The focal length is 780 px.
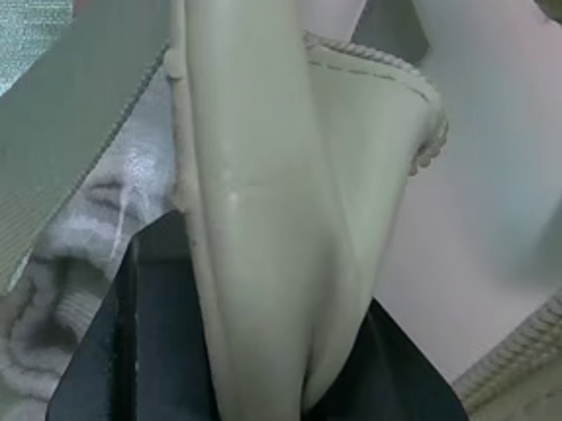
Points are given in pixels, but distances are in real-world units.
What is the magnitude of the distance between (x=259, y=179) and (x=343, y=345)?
0.051ft

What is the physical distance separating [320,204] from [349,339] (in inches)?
0.46

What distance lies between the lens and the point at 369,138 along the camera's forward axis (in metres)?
0.072

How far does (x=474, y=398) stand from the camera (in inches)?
3.45

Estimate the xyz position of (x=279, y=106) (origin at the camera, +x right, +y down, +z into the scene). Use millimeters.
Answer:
(0, -9, 66)

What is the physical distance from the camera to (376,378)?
0.222 feet

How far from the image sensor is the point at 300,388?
6.5cm

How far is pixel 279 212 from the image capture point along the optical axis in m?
0.064

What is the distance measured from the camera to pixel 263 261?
0.063 m

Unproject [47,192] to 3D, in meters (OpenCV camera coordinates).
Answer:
(-0.032, -0.002, 0.102)

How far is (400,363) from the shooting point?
70 mm

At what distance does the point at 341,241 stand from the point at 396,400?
0.014 m

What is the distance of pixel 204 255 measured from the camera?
6.3 cm

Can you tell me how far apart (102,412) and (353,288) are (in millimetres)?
23

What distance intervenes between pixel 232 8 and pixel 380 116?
0.018 m

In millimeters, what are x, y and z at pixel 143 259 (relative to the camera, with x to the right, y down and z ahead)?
(-13, 5, 73)

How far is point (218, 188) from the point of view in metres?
0.063
